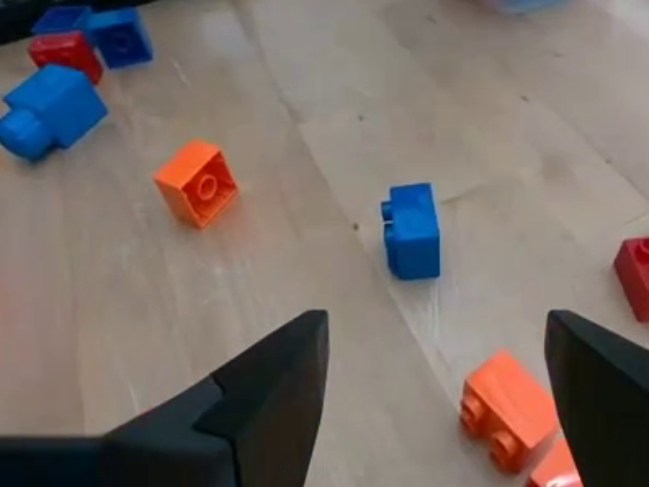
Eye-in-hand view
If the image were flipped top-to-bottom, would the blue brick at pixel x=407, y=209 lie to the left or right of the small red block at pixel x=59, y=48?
right
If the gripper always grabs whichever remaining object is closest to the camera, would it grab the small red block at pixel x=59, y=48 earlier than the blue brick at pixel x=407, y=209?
no
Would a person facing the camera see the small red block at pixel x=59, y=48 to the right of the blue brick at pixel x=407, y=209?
yes
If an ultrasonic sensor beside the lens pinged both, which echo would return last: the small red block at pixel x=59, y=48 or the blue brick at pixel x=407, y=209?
the small red block
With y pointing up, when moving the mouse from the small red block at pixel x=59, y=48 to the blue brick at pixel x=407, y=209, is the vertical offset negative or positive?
negative
